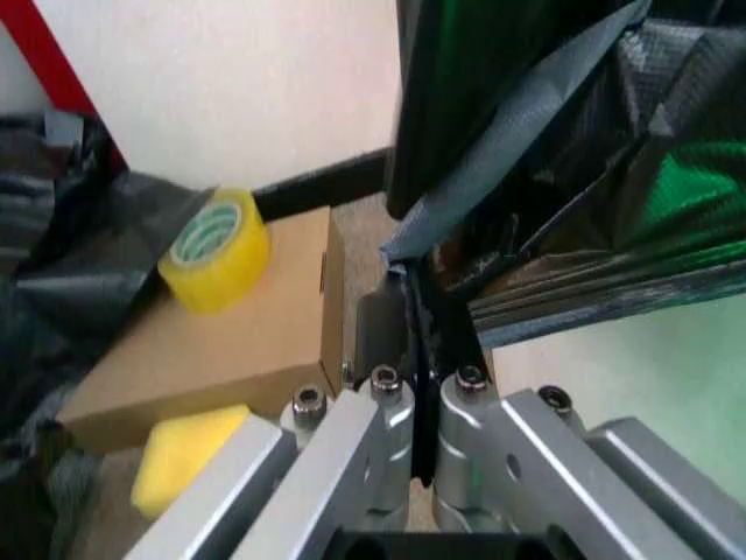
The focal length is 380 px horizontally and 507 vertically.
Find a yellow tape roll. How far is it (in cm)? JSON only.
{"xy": [216, 259], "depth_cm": 40.0}
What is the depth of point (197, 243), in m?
0.430
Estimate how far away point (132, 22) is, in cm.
44.0
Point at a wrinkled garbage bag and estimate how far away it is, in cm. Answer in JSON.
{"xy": [84, 236], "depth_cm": 44.6}
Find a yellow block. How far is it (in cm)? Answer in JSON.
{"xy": [182, 443], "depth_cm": 35.9}
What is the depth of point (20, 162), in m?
0.473
